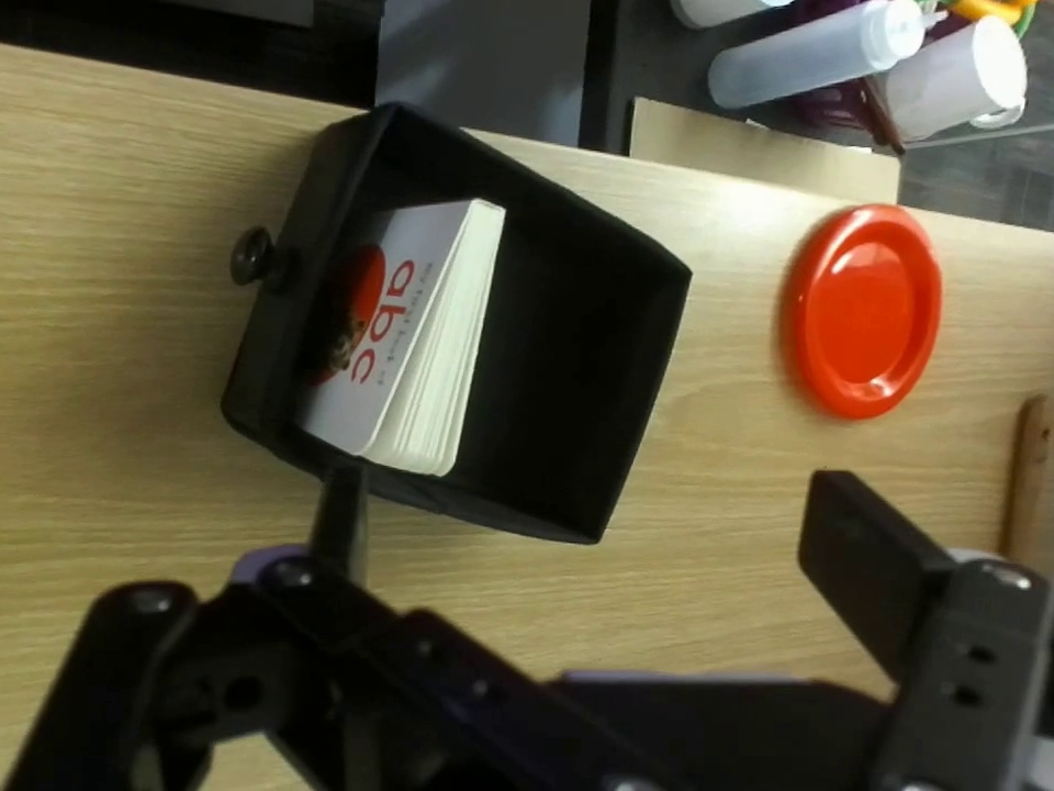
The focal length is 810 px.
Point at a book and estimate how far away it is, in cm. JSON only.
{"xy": [413, 342], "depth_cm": 25.9}
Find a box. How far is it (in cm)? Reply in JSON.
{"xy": [583, 361], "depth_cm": 40.6}
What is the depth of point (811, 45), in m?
0.572
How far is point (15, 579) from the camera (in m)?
0.314
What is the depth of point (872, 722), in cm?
8.6
